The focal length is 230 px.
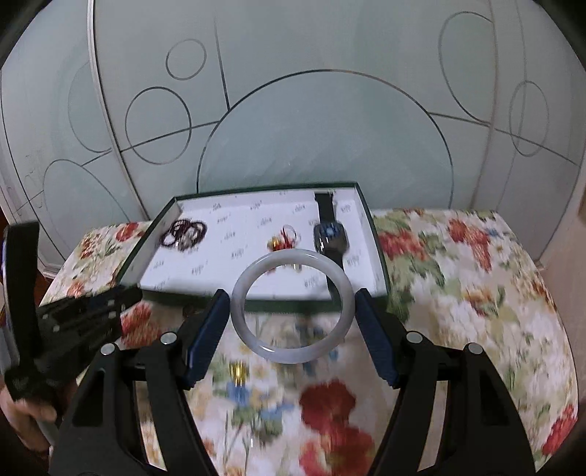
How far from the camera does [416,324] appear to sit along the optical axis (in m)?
0.189

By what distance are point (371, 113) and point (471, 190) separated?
0.267 metres

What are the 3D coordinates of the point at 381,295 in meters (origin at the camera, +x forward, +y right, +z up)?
(0.187, 0.080, -0.053)

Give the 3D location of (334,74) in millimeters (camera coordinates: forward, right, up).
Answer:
(248, 57, 223)

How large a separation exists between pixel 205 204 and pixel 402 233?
32.5 centimetres

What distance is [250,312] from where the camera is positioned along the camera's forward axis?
0.221 metres

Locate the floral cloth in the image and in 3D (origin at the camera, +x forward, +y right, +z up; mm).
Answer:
(458, 278), at (220, 205, -52)

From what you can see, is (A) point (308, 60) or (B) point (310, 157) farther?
(B) point (310, 157)

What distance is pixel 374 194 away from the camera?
1.212 feet

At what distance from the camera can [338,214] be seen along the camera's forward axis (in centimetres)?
33.2

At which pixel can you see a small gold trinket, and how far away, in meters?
(238, 370), 0.175 meters

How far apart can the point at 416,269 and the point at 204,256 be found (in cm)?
27.7

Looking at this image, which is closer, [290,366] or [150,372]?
[150,372]

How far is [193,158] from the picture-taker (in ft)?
1.122

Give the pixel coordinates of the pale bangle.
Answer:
(293, 306)

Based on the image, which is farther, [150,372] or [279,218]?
[279,218]

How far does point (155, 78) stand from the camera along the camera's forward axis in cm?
24.2

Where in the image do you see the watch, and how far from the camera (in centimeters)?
[330,238], 26.9 centimeters

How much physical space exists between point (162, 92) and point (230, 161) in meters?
0.173

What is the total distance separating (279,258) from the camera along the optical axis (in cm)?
13.8

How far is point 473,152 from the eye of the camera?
0.951ft
